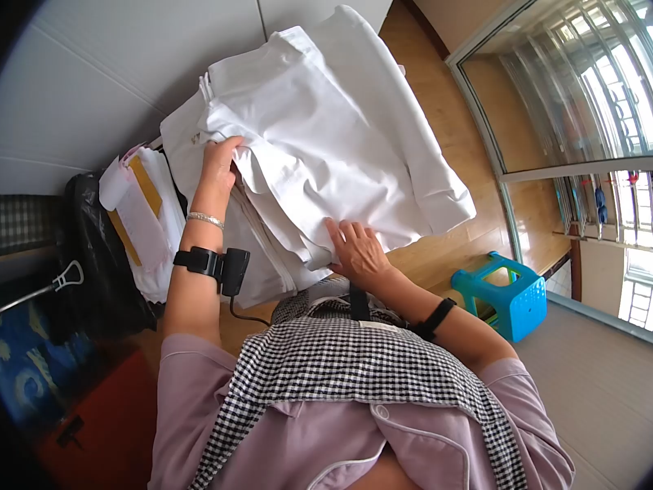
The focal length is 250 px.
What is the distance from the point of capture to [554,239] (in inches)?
55.10

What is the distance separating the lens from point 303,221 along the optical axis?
46.3 centimetres

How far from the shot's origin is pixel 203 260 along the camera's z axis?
0.317 metres

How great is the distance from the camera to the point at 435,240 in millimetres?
1345

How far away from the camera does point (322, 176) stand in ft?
1.455

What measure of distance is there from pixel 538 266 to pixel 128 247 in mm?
2517

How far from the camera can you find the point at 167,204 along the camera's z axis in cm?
48.6

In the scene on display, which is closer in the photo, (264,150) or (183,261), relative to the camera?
(183,261)

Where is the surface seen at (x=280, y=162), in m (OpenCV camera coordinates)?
(-0.085, -0.146, 0.427)

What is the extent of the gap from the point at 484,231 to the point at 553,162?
0.864 m

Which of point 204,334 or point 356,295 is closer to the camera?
point 204,334

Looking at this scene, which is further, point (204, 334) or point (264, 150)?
point (264, 150)

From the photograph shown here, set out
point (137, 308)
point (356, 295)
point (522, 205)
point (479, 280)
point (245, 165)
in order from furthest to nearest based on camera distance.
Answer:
point (522, 205)
point (479, 280)
point (137, 308)
point (356, 295)
point (245, 165)

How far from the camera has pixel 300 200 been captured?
0.449 meters

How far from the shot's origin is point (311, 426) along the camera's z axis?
0.157m

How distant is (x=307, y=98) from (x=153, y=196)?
0.401 metres

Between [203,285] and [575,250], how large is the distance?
253.9 centimetres

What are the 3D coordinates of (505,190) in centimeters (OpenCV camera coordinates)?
(117.7, -35.5, 131.3)

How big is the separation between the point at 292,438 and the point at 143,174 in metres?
0.592

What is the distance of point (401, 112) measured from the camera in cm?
41.7

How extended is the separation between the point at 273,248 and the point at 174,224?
24.7cm

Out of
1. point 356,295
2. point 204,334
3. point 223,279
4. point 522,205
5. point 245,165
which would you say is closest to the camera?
point 204,334

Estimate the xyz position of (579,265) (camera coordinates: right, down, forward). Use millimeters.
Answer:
(2153, 221, 1306)
